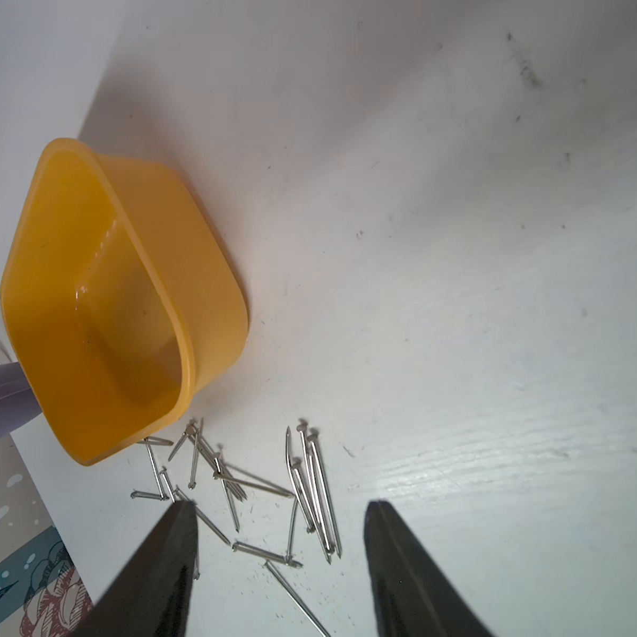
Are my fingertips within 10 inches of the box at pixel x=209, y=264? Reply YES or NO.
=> YES.
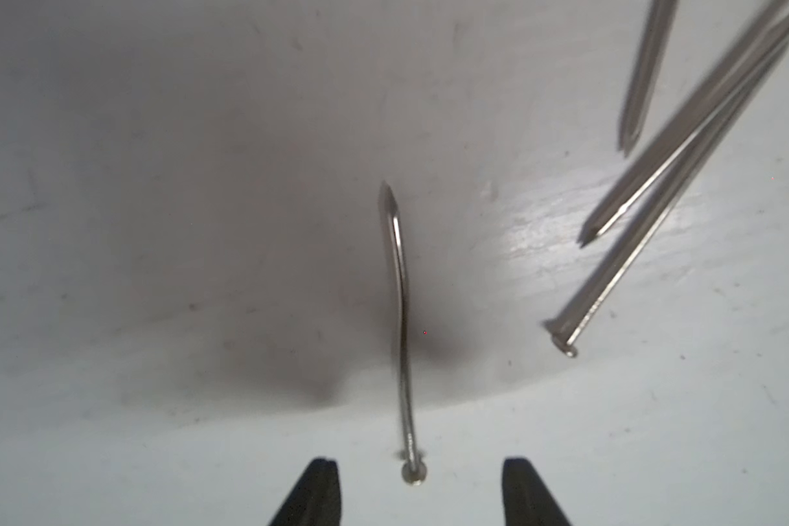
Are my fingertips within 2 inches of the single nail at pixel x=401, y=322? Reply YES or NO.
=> YES.
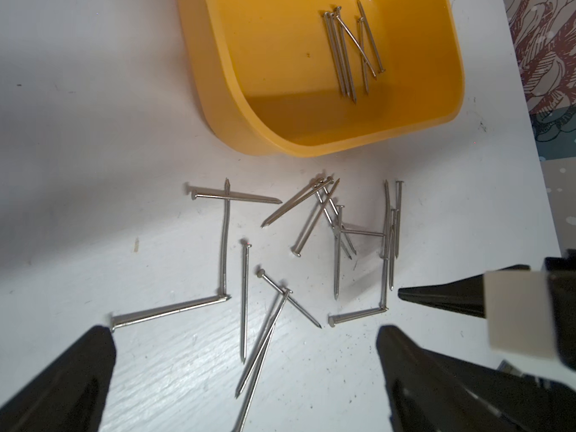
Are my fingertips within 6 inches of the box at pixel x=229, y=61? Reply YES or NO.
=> YES.
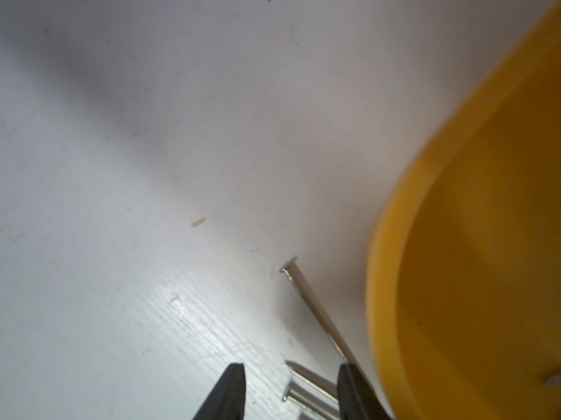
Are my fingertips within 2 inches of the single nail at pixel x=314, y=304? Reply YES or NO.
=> YES.
